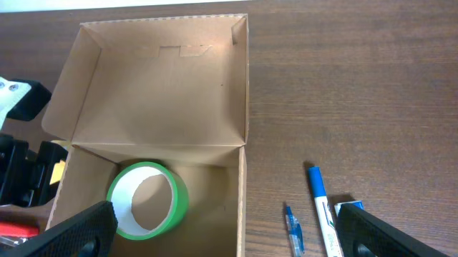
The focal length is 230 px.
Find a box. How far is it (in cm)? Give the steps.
Location: (148, 103)
Edges: (54, 135), (247, 135)
Apparent span = 247 - 54 = 193 px
Actual span ≈ 19.9 cm
Distance = focal length · actual span / apparent span = 230 · 19.9 / 193 = 23.7 cm
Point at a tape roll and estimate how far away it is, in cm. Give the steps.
Location: (144, 170)
Edges: (137, 163), (158, 234)
Apparent span = √((158 - 137)² + (234 - 163)²) = 74 px
Actual span ≈ 8.8 cm
Distance = focal length · actual span / apparent span = 230 · 8.8 / 74 = 27.4 cm
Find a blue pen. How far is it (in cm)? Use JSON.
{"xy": [295, 230], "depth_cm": 28.4}
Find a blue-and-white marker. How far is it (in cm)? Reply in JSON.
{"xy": [326, 223], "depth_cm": 27.6}
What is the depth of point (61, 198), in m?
0.235
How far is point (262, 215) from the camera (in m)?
0.301
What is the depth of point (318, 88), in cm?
35.7
